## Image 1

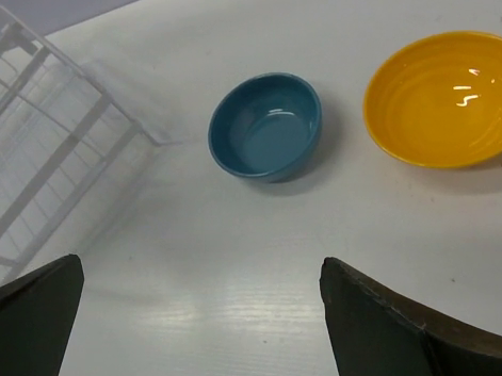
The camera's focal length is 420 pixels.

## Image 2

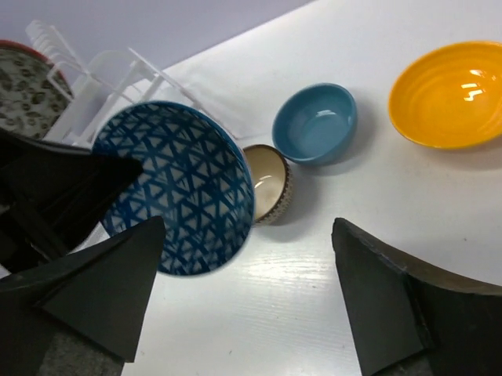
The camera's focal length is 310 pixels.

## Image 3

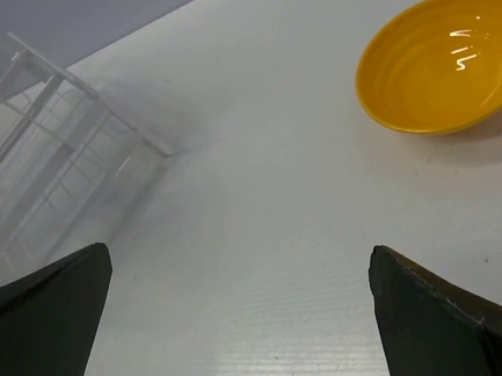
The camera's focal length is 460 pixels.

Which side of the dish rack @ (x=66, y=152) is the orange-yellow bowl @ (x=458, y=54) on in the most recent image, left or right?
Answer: right
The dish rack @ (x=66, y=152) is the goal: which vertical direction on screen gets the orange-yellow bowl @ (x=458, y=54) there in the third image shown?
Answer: down
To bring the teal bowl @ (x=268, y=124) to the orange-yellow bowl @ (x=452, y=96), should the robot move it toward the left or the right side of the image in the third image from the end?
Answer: right
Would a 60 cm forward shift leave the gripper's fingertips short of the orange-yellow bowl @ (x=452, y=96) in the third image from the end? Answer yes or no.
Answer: no
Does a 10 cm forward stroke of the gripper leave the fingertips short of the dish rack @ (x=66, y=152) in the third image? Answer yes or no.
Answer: yes
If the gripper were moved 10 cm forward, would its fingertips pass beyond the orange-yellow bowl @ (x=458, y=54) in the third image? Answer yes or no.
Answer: no
